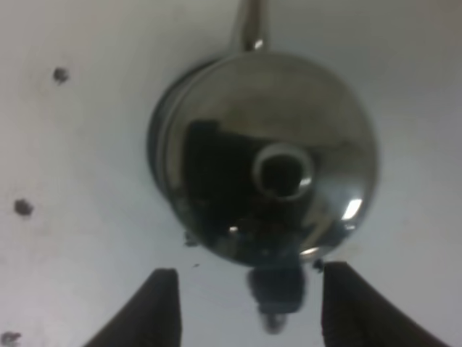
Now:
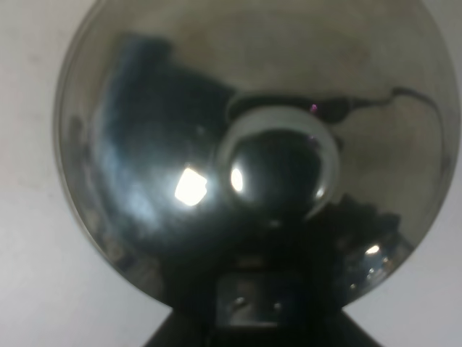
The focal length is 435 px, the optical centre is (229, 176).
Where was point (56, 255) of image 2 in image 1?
[119, 293]
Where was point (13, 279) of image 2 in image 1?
[86, 320]
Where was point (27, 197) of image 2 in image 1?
[88, 248]
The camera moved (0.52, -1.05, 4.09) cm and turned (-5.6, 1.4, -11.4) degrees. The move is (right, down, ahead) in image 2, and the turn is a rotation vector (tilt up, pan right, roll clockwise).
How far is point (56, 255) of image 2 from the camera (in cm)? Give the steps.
In image 1: (119, 293)
Lens distortion: small
Without the rotation = (119, 293) rotated by (5.6, -1.4, 11.4) degrees = (93, 225)
Parallax in x = 93 - 56 = 37 px
Pixels from centre = 93 - 229 = -136 px
Depth = (focal length * move right - pixels from centre * move ahead) / parallax = (435 * 0.52 - (-136) * 4.09) / 37 = (226.2 - (-556.24)) / 37 = 782.44 / 37 = 21.1 cm
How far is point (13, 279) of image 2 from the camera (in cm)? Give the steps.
In image 1: (86, 320)
Lens distortion: small
Without the rotation = (86, 320) rotated by (5.6, -1.4, 11.4) degrees = (57, 244)
Parallax in x = 57 - 13 = 44 px
Pixels from centre = 57 - 229 = -172 px
Depth = (focal length * move right - pixels from centre * move ahead) / parallax = (435 * 0.52 - (-172) * 4.09) / 44 = (226.2 - (-703.48)) / 44 = 929.68 / 44 = 21.1 cm
